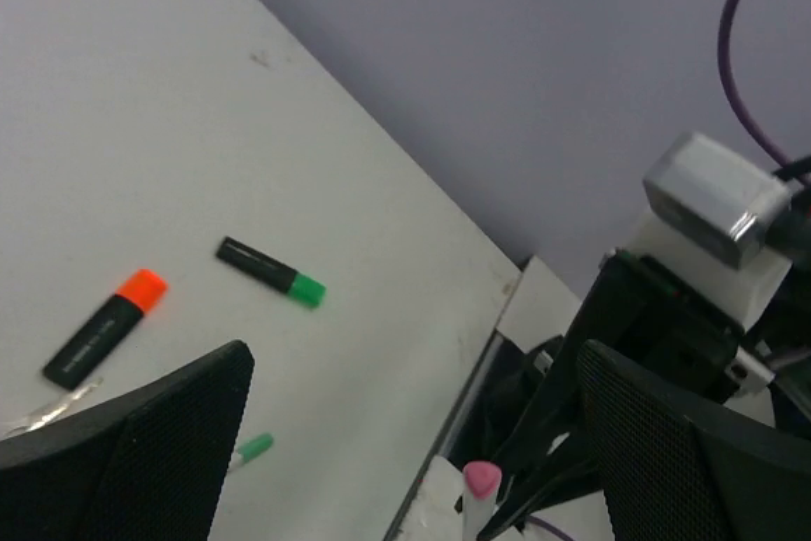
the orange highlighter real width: 25 mm
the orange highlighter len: 104 mm
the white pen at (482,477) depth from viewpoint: 232 mm
